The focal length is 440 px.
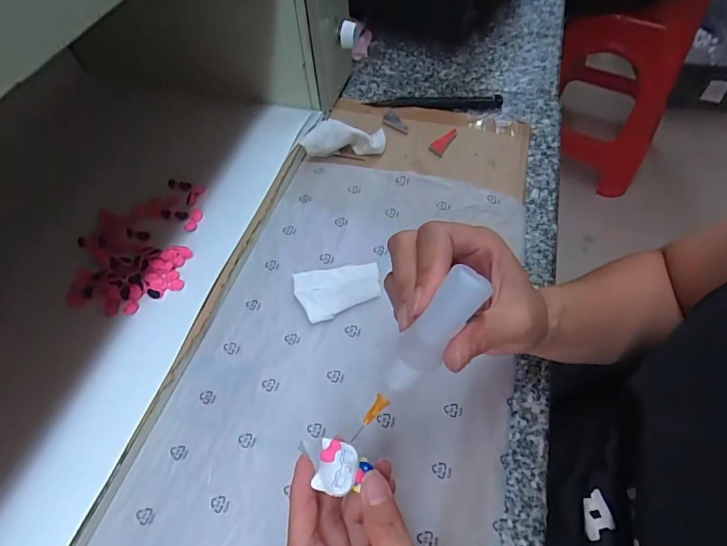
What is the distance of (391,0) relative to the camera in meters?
0.605

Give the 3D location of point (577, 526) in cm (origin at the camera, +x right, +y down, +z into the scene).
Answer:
(14.8, 17.5, 30.2)

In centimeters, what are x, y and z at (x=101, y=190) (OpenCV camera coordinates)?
(-38.0, -12.0, 63.6)

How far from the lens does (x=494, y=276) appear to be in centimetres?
21.9

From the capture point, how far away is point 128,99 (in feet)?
1.804

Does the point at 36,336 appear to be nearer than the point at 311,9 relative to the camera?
Yes

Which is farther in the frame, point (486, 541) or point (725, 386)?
point (486, 541)

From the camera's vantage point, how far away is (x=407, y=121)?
1.577 ft

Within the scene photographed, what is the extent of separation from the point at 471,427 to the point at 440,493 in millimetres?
45

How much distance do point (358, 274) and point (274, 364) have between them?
97 mm

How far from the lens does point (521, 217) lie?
0.400 m

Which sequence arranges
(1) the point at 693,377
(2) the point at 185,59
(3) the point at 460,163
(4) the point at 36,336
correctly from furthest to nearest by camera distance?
(2) the point at 185,59 → (3) the point at 460,163 → (4) the point at 36,336 → (1) the point at 693,377

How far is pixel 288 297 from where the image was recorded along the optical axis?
349 millimetres

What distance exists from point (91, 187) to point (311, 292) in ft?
1.543

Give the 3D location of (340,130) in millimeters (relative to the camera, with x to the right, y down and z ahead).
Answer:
(-22, -139, 426)

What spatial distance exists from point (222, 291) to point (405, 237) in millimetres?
185

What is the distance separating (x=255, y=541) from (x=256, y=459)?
45mm

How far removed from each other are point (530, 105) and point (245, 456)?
469 mm

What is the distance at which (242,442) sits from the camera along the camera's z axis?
288 millimetres

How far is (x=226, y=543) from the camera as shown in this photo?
254mm

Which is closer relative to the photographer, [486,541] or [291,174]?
[486,541]

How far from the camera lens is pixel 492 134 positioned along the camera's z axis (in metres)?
0.465

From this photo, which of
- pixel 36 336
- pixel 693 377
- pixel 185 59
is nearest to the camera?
pixel 693 377
